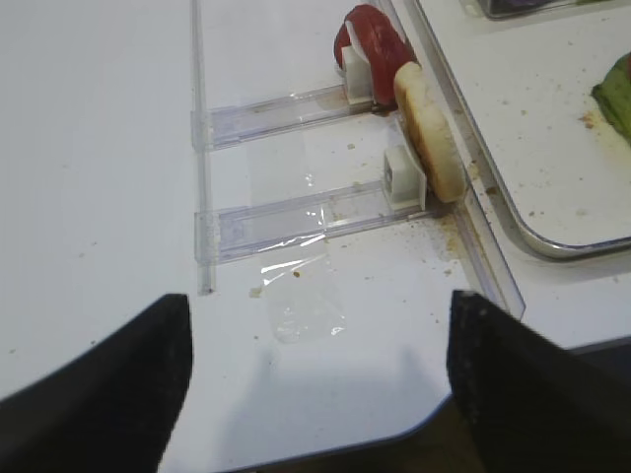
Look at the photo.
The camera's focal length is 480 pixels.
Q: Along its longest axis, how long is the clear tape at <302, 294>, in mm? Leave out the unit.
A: 62
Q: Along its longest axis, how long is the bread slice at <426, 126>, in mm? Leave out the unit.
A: 80
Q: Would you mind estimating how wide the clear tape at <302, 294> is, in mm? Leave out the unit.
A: 44
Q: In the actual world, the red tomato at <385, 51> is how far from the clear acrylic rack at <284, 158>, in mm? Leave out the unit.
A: 104
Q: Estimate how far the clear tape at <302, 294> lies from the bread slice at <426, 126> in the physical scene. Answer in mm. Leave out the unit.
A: 126
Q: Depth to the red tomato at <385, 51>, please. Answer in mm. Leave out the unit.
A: 332
